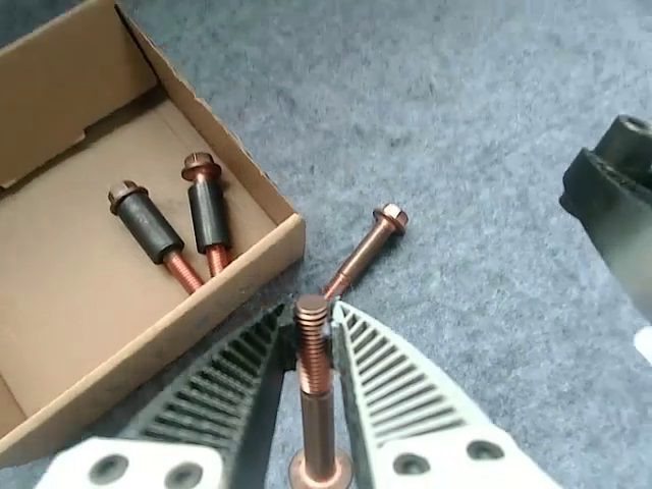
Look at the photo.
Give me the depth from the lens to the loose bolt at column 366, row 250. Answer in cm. Approx. 24 centimetres.
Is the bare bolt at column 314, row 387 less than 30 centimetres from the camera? Yes.
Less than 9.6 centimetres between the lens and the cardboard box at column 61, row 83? No.
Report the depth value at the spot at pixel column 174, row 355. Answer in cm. Approx. 22 centimetres.
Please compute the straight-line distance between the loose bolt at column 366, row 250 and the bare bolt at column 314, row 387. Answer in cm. Approx. 12 centimetres.
